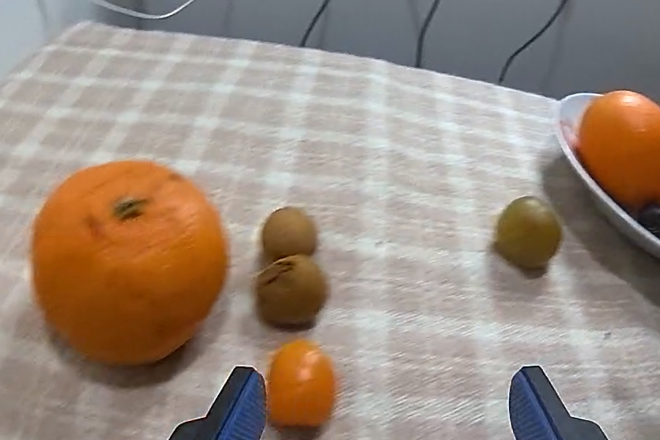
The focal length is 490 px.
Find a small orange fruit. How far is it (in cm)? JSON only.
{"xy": [299, 379], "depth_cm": 14.4}
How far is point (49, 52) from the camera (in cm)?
27.1
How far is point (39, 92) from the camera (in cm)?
24.1
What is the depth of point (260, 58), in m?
0.313
